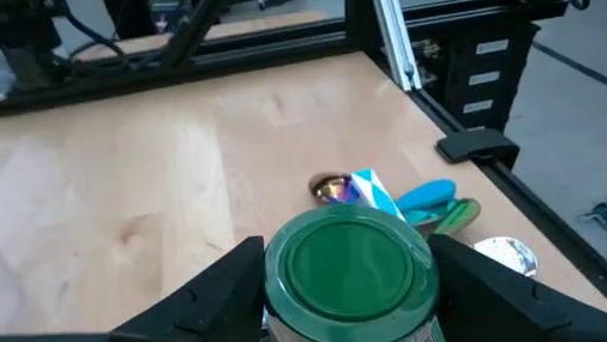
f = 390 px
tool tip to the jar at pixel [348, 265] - 1.9 centimetres
